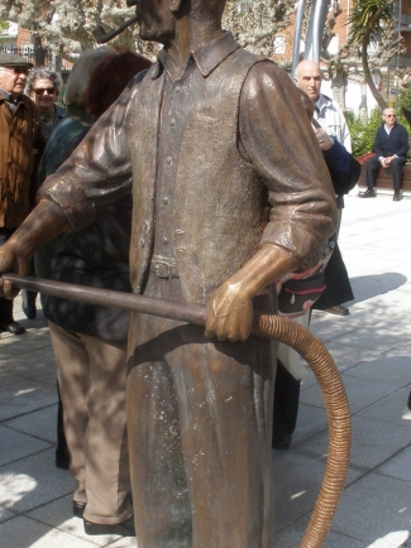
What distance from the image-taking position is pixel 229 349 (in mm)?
2617

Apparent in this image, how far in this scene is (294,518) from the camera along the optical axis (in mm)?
3859

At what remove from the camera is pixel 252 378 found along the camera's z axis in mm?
2664

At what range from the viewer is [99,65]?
3675mm

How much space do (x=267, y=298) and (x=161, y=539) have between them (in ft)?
2.80

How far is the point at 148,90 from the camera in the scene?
9.01ft

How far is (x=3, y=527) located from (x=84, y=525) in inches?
13.4

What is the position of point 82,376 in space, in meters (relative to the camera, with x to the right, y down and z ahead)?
(-0.52, 0.44, 3.87)

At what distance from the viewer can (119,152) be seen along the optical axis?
2.86m

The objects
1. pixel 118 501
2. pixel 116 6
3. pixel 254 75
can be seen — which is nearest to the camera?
pixel 254 75

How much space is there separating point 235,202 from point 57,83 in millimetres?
5547

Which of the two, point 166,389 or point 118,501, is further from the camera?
point 118,501

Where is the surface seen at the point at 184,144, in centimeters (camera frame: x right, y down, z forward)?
(-6, -36, 261)

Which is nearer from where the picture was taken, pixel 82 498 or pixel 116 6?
pixel 82 498

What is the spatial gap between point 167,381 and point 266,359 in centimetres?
31

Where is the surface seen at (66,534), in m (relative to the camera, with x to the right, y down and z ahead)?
(-0.57, 1.06, 3.69)

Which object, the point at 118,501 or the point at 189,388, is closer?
the point at 189,388

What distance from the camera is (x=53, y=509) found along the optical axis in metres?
3.93

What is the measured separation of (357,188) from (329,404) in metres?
14.8

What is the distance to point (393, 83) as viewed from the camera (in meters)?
48.1

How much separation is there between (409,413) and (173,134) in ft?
10.4

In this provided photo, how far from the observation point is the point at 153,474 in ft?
9.34

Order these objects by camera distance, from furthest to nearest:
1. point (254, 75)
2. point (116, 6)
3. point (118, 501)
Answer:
point (116, 6) → point (118, 501) → point (254, 75)
